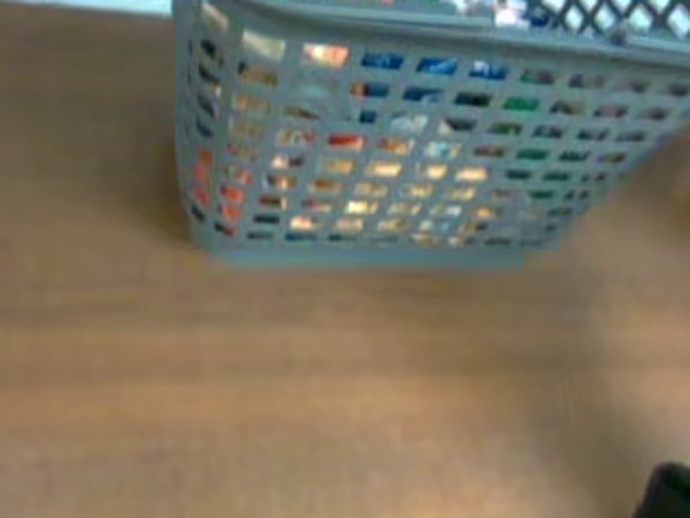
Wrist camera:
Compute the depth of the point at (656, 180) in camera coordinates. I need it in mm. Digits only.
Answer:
867
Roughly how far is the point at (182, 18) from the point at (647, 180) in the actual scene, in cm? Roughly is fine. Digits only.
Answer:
61
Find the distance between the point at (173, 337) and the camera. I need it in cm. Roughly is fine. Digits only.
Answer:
53
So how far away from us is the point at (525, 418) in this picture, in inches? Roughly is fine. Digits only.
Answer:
23
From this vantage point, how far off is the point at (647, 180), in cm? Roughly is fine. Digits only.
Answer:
86
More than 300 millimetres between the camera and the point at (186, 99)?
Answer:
yep
